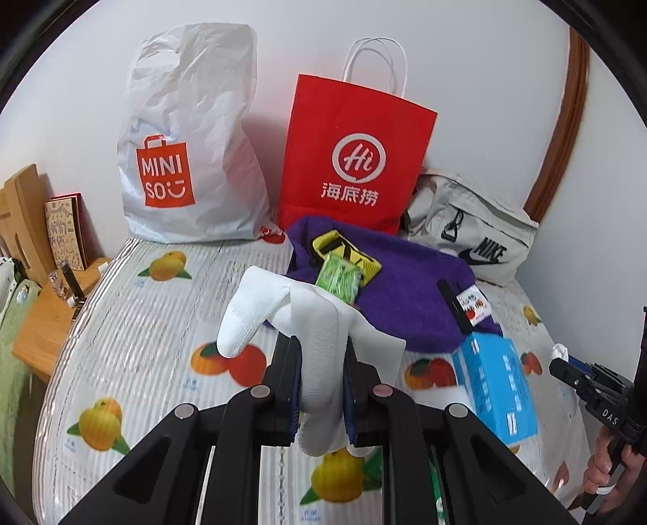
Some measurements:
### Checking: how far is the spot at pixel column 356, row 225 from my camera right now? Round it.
44 cm.

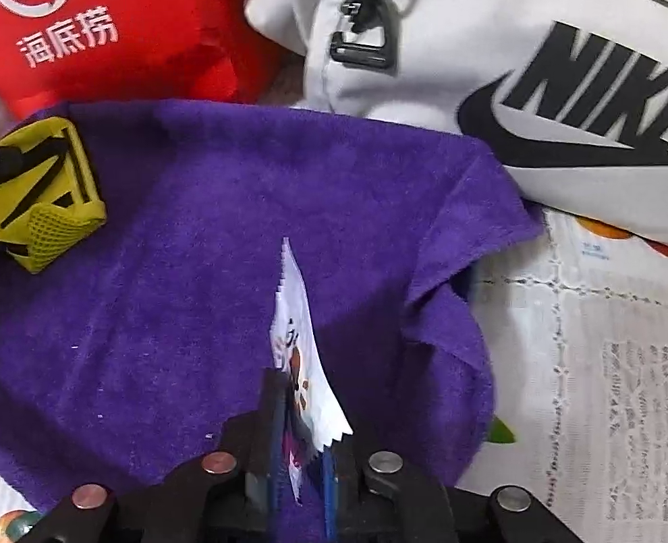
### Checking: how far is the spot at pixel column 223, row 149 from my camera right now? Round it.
22 cm.

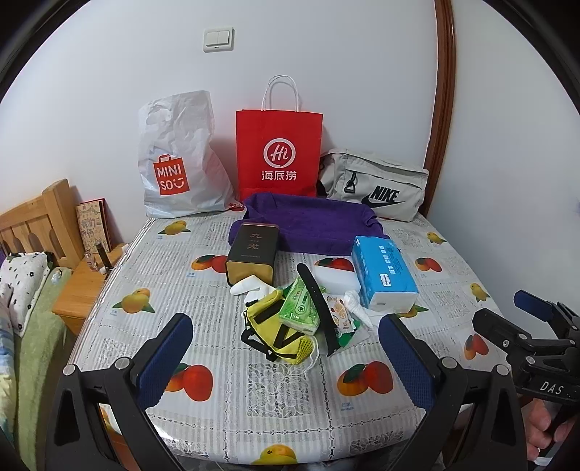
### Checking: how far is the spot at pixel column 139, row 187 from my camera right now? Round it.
64 cm.

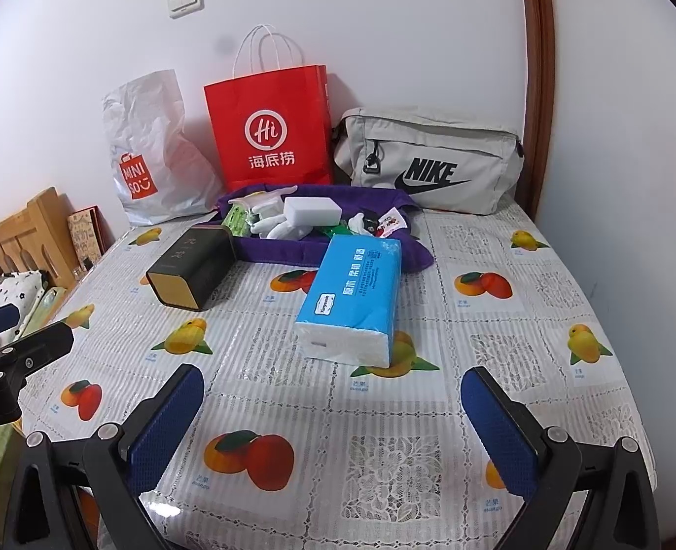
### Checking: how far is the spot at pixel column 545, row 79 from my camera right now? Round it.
47 cm.

